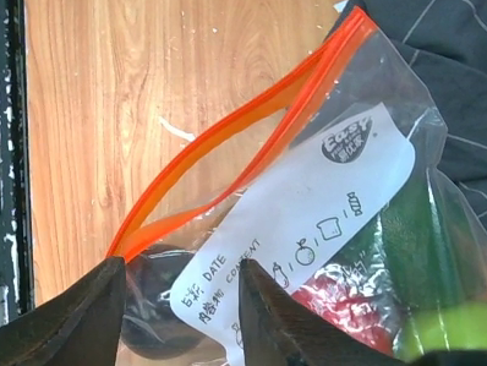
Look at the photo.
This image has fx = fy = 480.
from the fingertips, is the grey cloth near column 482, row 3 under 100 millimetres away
No
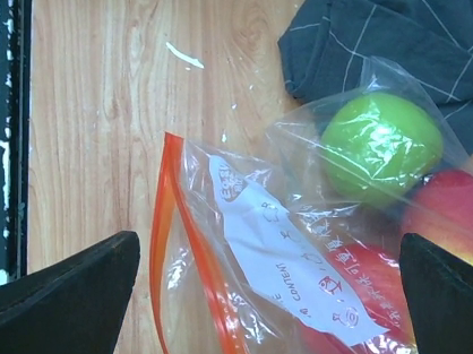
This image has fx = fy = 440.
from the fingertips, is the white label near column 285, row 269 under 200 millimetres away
Yes
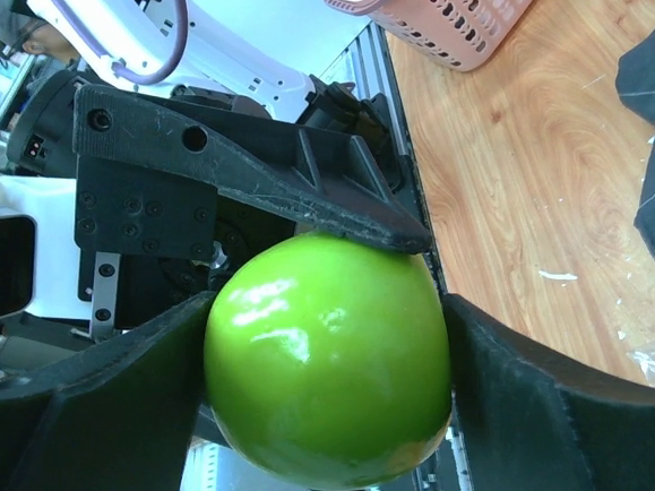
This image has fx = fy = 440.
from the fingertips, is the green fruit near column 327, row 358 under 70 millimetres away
Yes
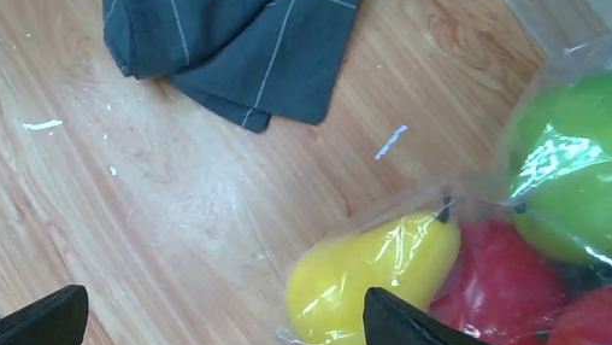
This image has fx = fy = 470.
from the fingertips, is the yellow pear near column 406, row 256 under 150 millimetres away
Yes
